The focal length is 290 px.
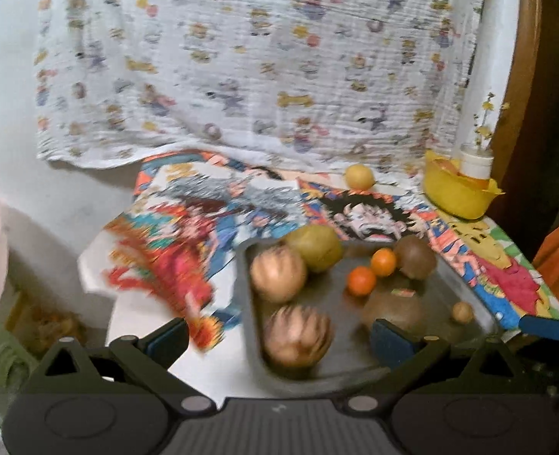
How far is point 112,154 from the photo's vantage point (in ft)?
1.660

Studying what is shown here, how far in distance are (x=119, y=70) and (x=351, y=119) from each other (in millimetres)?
486

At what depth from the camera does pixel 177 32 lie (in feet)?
1.356

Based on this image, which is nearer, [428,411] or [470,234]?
[428,411]

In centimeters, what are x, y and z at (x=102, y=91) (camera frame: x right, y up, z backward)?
(-35.1, 28.0, -44.0)

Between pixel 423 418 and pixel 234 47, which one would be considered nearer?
pixel 423 418

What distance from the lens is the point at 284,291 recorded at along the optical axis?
0.255m

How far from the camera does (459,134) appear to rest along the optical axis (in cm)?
61.3

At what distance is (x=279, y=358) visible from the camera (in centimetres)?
19.3

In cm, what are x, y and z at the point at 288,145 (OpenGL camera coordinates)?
(1.9, 16.8, -56.7)

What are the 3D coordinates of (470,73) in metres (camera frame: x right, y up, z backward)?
(0.481, 0.405, -0.524)

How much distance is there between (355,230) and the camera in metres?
0.429

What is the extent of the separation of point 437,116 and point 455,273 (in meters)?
0.437

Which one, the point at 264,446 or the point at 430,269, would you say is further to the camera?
the point at 430,269

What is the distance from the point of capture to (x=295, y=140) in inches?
22.27

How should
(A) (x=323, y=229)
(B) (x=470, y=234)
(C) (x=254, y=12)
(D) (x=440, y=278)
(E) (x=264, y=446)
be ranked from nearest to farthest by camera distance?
1. (E) (x=264, y=446)
2. (A) (x=323, y=229)
3. (D) (x=440, y=278)
4. (C) (x=254, y=12)
5. (B) (x=470, y=234)

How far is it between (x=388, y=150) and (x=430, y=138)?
13.3 centimetres

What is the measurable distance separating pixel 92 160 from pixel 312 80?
48.0cm

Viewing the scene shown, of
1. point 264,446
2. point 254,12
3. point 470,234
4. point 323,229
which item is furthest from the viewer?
point 470,234

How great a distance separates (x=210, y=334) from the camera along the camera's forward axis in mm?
232

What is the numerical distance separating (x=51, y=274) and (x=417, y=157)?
109.9 cm

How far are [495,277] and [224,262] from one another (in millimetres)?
411

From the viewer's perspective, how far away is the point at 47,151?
18.57 inches
